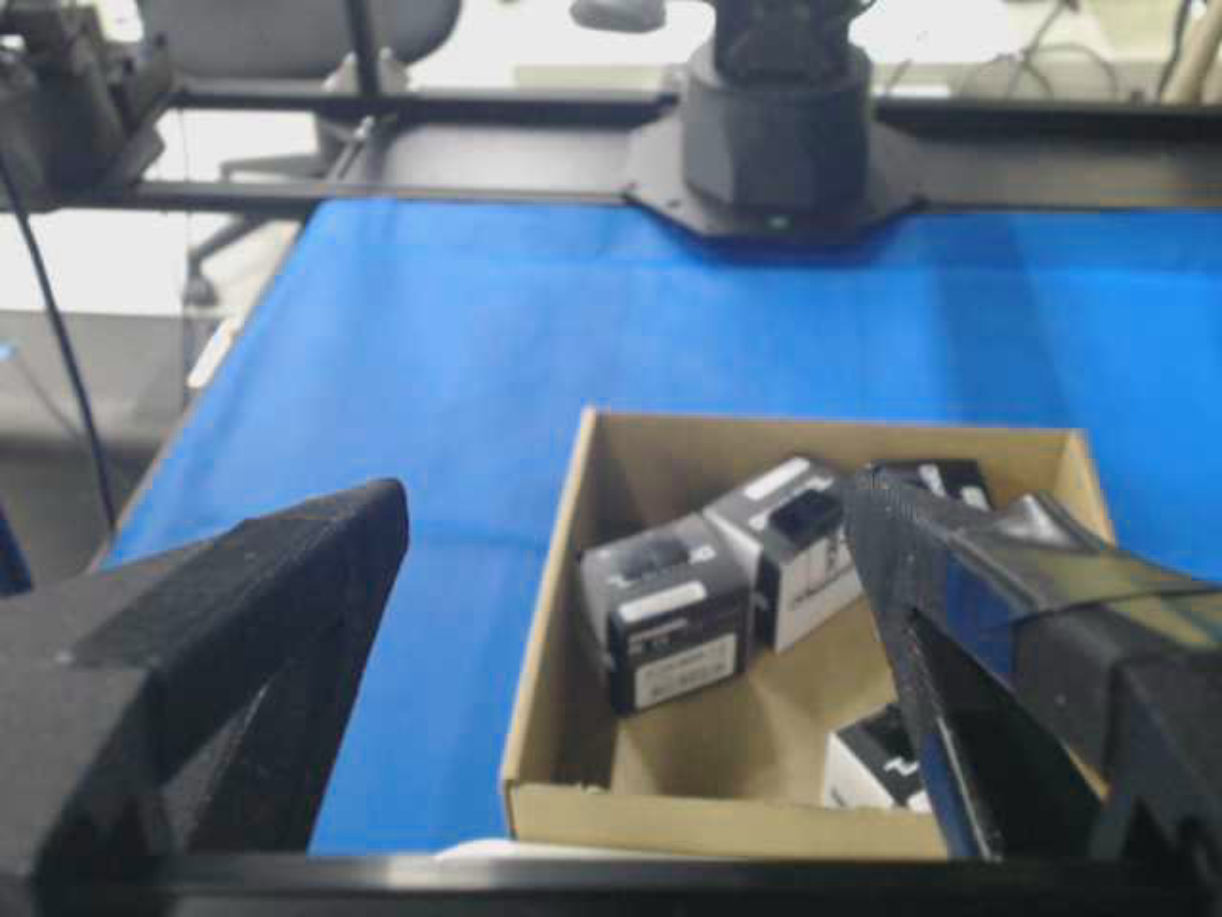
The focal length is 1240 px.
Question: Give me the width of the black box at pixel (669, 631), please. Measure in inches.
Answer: 2.7 in

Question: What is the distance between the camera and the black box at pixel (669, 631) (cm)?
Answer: 47.8 cm

